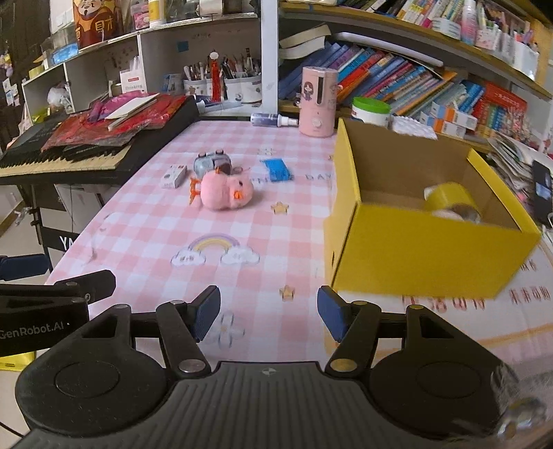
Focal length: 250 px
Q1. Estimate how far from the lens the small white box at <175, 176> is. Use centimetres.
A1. 40.9 centimetres

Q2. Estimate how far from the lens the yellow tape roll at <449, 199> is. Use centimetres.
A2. 26.8 centimetres

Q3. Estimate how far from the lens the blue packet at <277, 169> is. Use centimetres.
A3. 41.0 centimetres

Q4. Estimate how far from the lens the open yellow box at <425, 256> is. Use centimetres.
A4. 20.6 centimetres

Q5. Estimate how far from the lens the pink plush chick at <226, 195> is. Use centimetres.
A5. 34.3 centimetres

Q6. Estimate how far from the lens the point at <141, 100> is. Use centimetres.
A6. 60.6 centimetres

